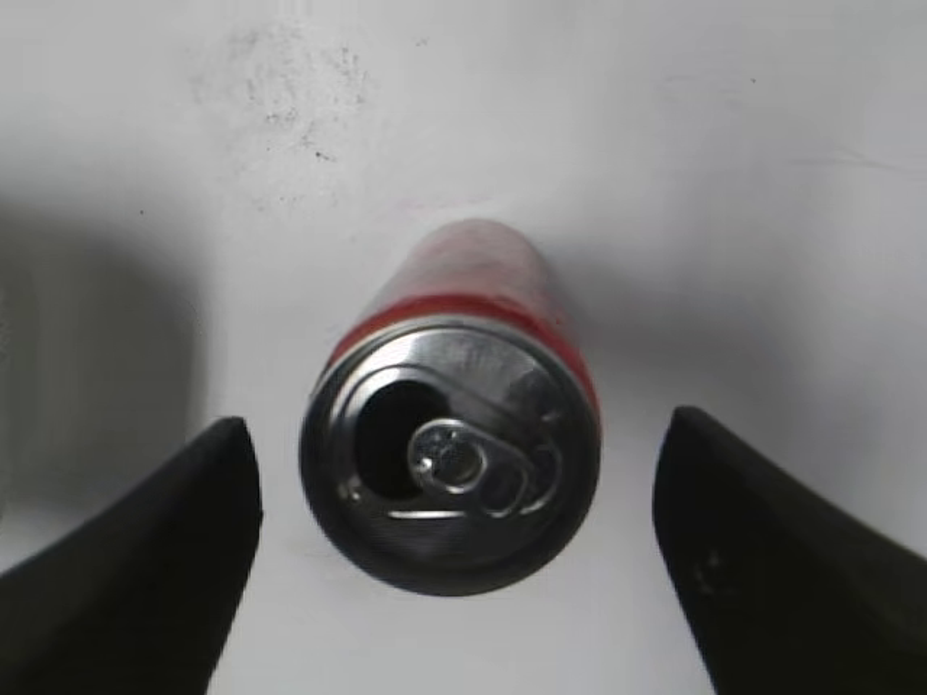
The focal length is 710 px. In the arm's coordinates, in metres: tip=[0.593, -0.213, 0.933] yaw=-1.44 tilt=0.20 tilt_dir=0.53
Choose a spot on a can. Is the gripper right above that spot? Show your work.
Can: pixel (452, 464)
Going straight down, the gripper lands at: (461, 457)
Gap right in the image: about -0.002 m
Gap up in the image: about -0.001 m
Image right, in the arm's axes = (cos(yaw), sin(yaw)) = (cos(-1.44), sin(-1.44)) = (0.130, -0.991)
Image up, in the arm's axes = (-sin(yaw), cos(yaw)) = (0.991, 0.130)
Move = gap right * image right + gap up * image up = -0.002 * (0.130, -0.991) + (-0.001) * (0.991, 0.130) = (-0.001, 0.002) m
New position = tip + move = (0.593, -0.213) + (-0.001, 0.002) = (0.592, -0.211) m
Distance to move = sqrt((-0.001)^2 + 0.002^2) = 0.002 m
Lined up (within 0.02 m)? 0.002 < 0.02, so yes
